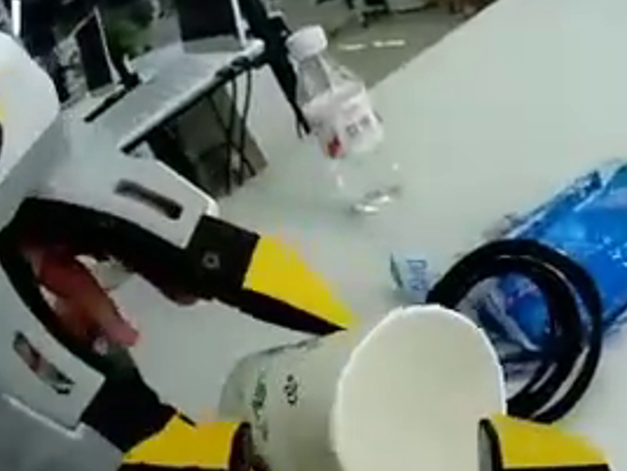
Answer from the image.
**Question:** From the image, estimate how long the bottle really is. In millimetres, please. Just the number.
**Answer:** 174

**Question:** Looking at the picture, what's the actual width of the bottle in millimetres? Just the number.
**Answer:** 57

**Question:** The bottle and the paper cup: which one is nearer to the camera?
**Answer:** paper cup

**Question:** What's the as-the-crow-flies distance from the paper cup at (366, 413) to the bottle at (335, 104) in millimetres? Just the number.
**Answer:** 326

